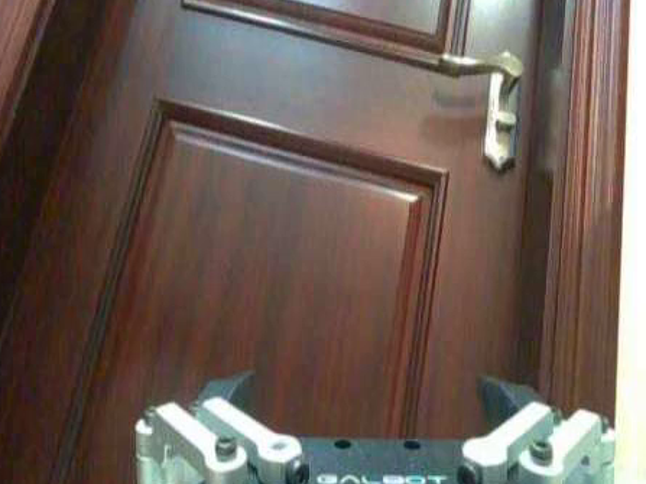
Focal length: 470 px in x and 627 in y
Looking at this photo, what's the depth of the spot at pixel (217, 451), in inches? 5.7 inches
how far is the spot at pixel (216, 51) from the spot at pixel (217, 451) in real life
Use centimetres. 64.0 centimetres
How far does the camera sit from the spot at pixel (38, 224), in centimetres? 65.3 centimetres
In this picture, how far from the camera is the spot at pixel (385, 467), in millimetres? 132 millimetres
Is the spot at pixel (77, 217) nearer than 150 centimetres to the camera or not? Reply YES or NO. YES
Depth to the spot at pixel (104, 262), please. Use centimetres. 64.8 centimetres
